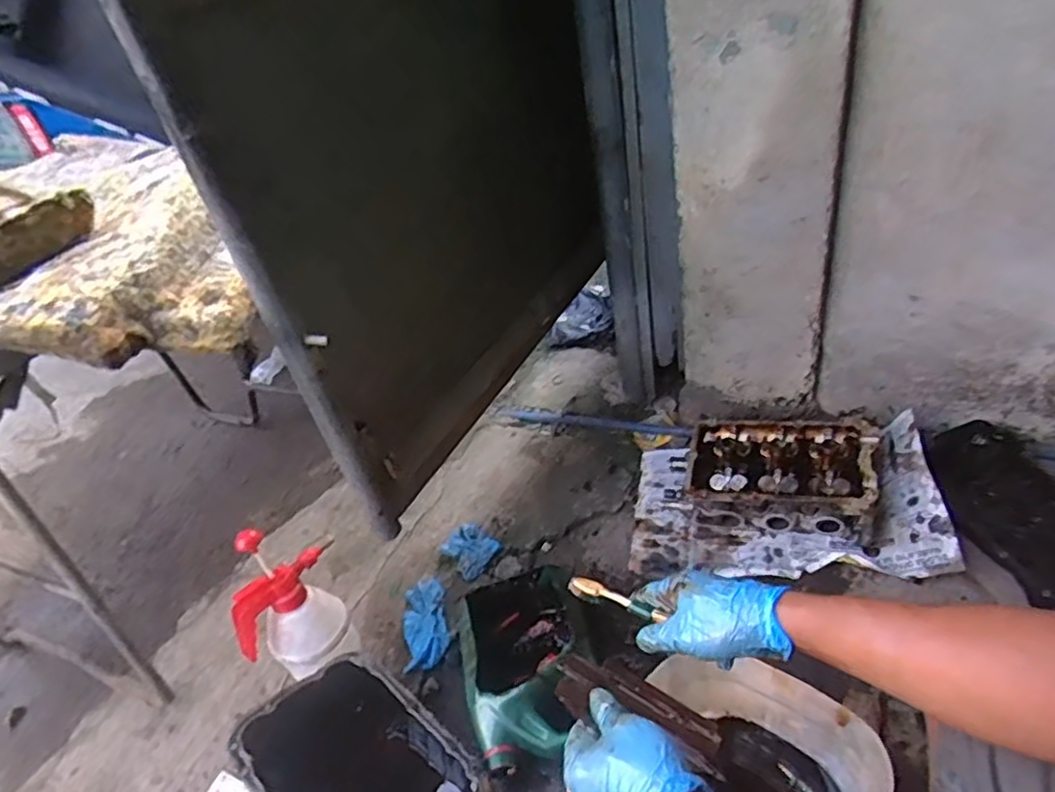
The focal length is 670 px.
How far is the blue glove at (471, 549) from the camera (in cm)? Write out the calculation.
Edge pixels: (462, 577), (499, 540)
True span ≈ 10.0 cm
Span in pixels = √((499 - 462)² + (577 - 540)²) = 52 px
Depth = focal length × true span / span in pixels = 670 × 10.0 / 52 = 128.8 cm
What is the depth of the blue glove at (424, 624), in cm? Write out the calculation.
Edge pixels: (423, 578), (428, 671)
True span ≈ 15.9 cm
Span in pixels = √((428 - 423)² + (671 - 578)²) = 93 px
Depth = focal length × true span / span in pixels = 670 × 15.9 / 93 = 114.5 cm
